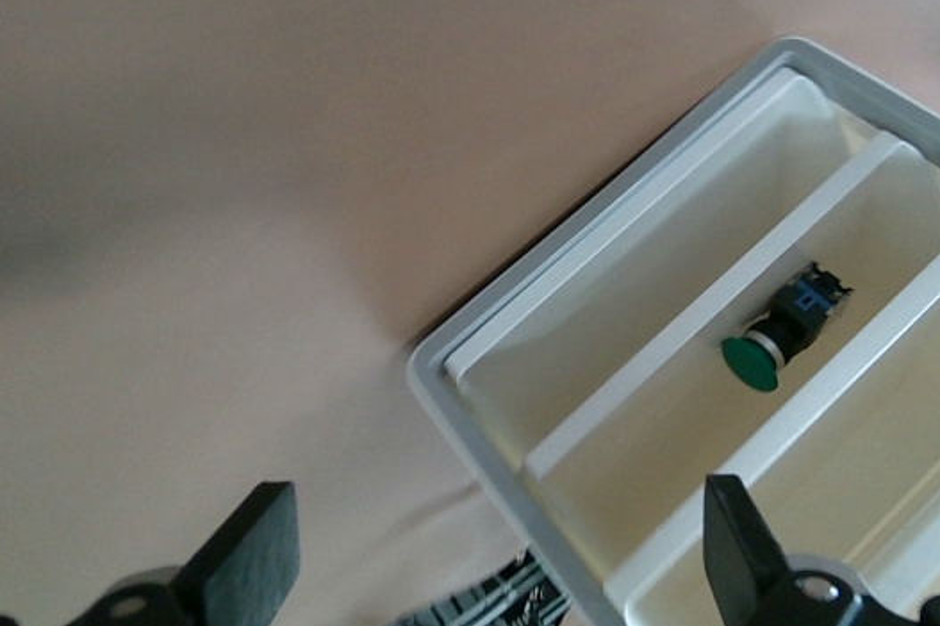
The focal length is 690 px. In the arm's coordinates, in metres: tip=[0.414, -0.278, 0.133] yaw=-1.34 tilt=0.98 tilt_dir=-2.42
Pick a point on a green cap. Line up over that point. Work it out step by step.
Green cap: pixel (746, 357)
Where the gripper would land: (273, 151)
Offset right in the image ≈ 0.169 m
Offset up in the image ≈ -0.175 m
Image right, in the arm's axes = (cos(yaw), sin(yaw)) = (cos(-1.34), sin(-1.34)) = (0.229, -0.973)
Image up, in the arm's axes = (-sin(yaw), cos(yaw)) = (0.973, 0.229)
Move = offset right × image right + offset up × image up = 0.169 × (0.229, -0.973) + (-0.175) × (0.973, 0.229) = (-0.132, -0.205) m
New position = tip + move = (0.414, -0.278) + (-0.132, -0.205) = (0.282, -0.483) m
Distance to move = √((-0.132)² + (-0.205)²) = 0.244 m
Lined up before moving (within 0.02 m)? 0.244 ≥ 0.02, so no
